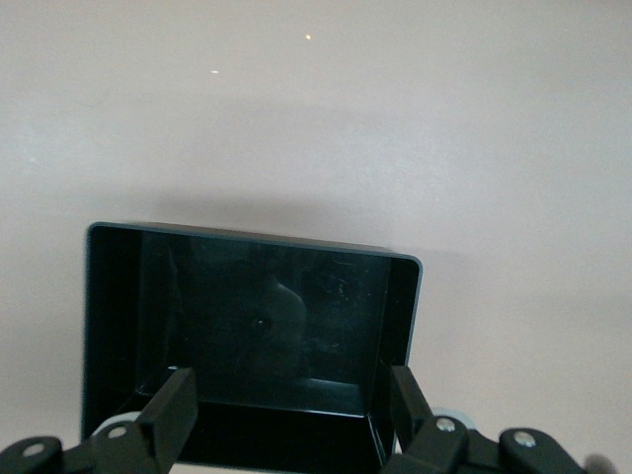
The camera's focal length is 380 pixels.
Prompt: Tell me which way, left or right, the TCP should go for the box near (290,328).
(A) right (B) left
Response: B

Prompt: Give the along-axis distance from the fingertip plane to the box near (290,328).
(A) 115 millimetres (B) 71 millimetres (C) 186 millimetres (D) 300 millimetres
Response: D

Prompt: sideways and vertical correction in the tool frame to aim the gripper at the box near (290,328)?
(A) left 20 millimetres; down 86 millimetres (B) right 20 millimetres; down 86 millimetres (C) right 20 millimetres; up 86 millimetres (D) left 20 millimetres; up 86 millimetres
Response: A

